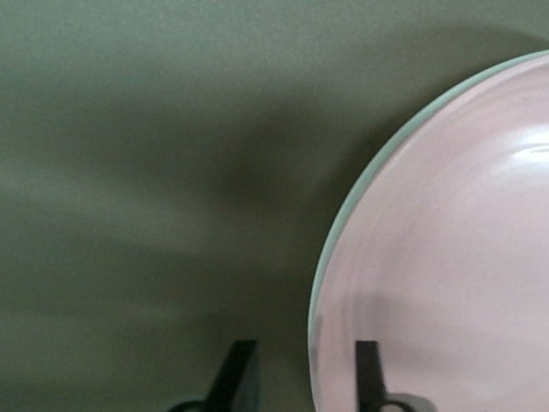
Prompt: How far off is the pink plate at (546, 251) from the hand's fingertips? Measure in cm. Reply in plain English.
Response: The separation between the fingertips and the pink plate at (546, 251) measures 11 centimeters.

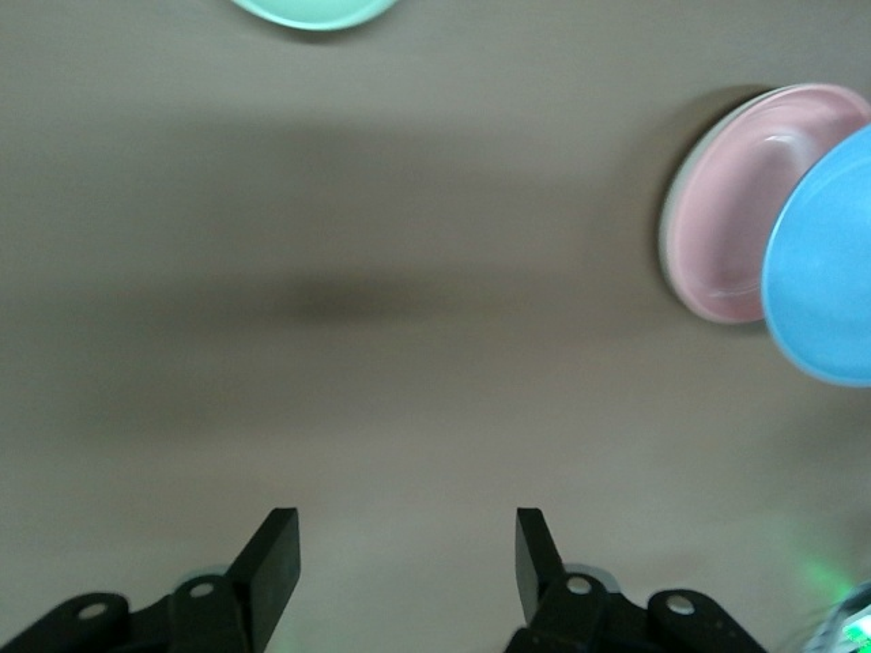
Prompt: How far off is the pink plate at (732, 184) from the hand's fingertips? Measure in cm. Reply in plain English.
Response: The separation between the fingertips and the pink plate at (732, 184) measures 41 centimeters.

